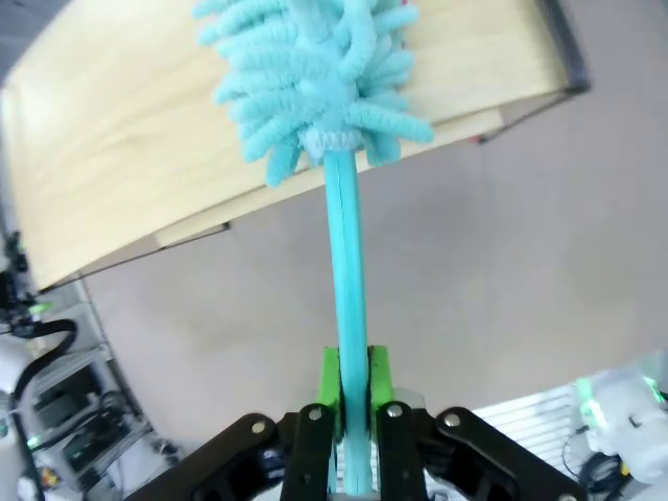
Quick check: how far is pixel 557,232 from the duster handle at pixel 347,262? Report lengths in m.
=> 0.436 meters.
Give an estimate of the distance between pixel 188,420 and pixel 447,186. Report lengths in m.
=> 0.709 meters.
Is the duster handle at pixel 347,262 less than 0.2 meters out from the lens? Yes or no?
=> Yes.
depth check: pixel 557,232 vs pixel 196,376, which is farther
=> Pixel 196,376.
